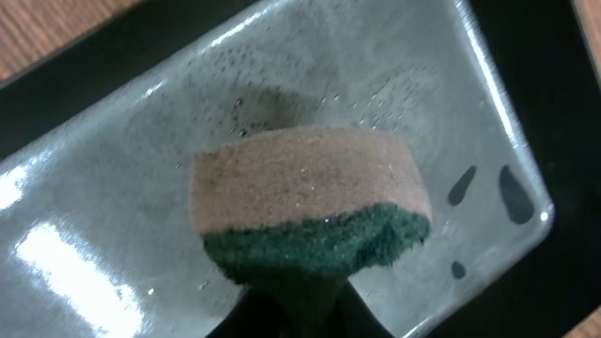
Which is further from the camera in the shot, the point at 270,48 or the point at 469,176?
the point at 469,176

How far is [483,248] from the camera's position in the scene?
0.157 m

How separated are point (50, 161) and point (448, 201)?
6.61 inches

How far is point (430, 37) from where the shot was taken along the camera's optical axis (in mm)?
134

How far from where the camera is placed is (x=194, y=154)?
11.9 centimetres

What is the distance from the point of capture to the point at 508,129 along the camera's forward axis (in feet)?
0.489

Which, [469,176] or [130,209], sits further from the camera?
[469,176]

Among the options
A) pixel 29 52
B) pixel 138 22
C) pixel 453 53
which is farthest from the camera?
pixel 453 53

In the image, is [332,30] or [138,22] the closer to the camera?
[138,22]

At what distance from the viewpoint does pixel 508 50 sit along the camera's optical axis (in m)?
0.131

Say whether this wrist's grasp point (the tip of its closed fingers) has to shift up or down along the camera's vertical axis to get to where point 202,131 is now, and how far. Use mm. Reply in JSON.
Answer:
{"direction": "up", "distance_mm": 48}

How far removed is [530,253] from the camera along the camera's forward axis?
0.527 feet

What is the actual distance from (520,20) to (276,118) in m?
0.105

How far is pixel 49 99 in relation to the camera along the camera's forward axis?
9.1 cm

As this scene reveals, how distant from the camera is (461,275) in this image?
0.157 m

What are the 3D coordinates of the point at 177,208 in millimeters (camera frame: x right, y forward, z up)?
(-49, 121, -16)

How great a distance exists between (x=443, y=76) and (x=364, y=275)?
9.9 centimetres

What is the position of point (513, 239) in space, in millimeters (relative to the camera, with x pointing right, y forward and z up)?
(113, 161, -37)

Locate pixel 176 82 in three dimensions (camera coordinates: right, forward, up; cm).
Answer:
(-4.7, 11.4, 3.3)

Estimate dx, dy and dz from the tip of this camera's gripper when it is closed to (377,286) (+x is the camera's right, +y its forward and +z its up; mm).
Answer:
(38, 52, -23)

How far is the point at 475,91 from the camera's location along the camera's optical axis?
143mm

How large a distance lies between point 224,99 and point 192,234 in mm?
56

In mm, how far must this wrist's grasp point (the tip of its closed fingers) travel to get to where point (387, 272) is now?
69

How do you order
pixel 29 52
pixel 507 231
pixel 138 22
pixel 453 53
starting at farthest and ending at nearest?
1. pixel 507 231
2. pixel 453 53
3. pixel 29 52
4. pixel 138 22

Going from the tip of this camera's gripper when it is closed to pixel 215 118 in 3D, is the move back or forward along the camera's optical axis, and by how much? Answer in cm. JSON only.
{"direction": "forward", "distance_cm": 2.4}

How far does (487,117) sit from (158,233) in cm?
15.7

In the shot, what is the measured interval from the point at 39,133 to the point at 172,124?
0.140 ft
